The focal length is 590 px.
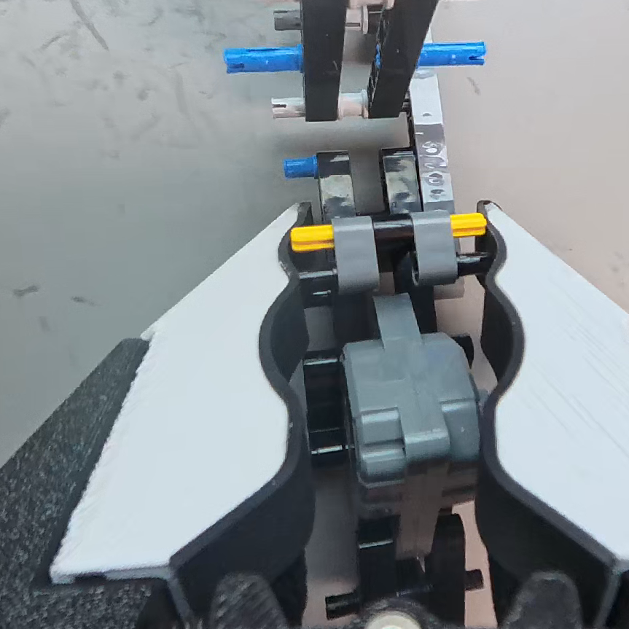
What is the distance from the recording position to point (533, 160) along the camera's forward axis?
159 millimetres

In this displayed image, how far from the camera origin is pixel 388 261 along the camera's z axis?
12.7cm

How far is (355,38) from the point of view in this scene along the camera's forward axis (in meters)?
0.15

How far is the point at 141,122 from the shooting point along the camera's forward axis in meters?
0.16

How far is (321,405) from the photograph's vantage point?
0.13 metres

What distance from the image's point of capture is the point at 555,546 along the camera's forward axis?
66 mm

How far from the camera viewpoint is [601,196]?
0.16 meters

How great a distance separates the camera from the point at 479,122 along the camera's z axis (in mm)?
158

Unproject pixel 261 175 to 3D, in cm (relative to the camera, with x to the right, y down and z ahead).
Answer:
(-1.3, -3.8, 15.8)

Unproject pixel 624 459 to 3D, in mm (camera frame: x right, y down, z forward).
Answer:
(39, 18, 70)

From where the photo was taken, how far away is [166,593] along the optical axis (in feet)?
0.22
